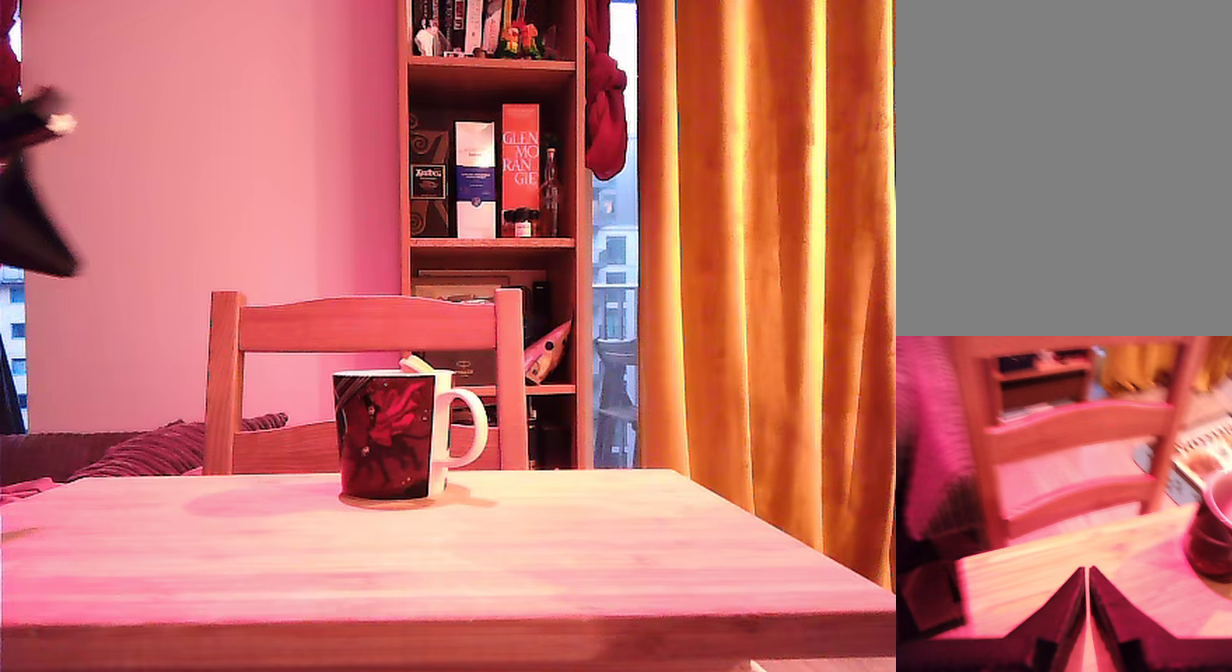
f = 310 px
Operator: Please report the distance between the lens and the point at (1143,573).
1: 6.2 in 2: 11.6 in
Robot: 2
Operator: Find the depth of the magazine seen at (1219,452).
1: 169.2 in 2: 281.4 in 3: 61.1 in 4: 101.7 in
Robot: 3
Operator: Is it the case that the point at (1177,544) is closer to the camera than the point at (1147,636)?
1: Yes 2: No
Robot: 2
